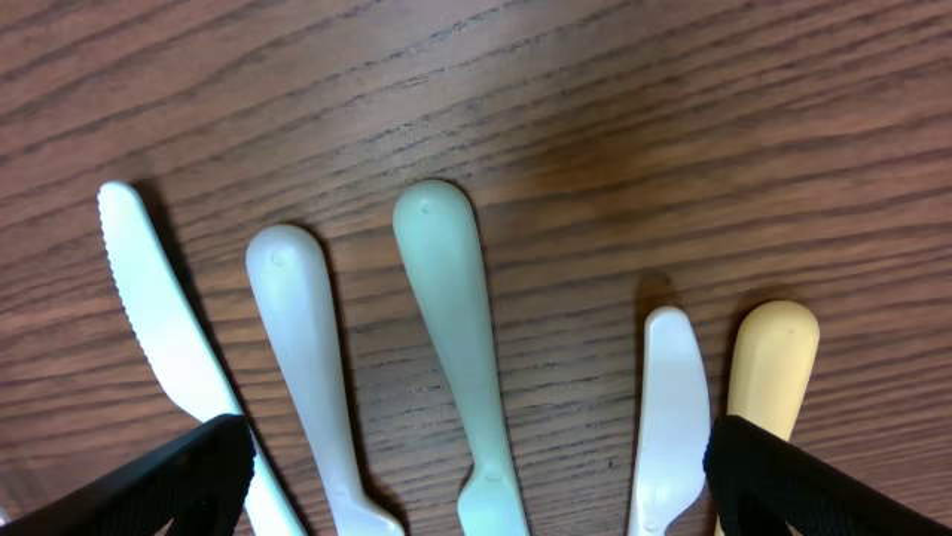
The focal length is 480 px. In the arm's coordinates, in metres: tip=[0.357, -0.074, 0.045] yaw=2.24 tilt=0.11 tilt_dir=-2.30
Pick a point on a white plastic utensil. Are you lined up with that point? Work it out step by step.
White plastic utensil: pixel (286, 262)
Where the gripper would land: (475, 329)
Gap right in the picture ≈ -0.052 m
Gap up in the picture ≈ 0.021 m
Picture right, in the arm's axes = (cos(yaw), sin(yaw)) = (cos(2.24), sin(2.24)) = (-0.620, 0.784)
Picture up, in the arm's axes = (-sin(yaw), cos(yaw)) = (-0.784, -0.620)
Move = gap right * picture right + gap up * picture up = -0.052 * (-0.620, 0.784) + 0.021 * (-0.784, -0.620) = (0.016, -0.054) m
New position = tip + move = (0.357, -0.074) + (0.016, -0.054) = (0.373, -0.128) m
Length of the move = sqrt(0.016^2 + (-0.054)^2) = 0.056 m
Lined up (within 0.02 m)? 0.056 >= 0.02, so no
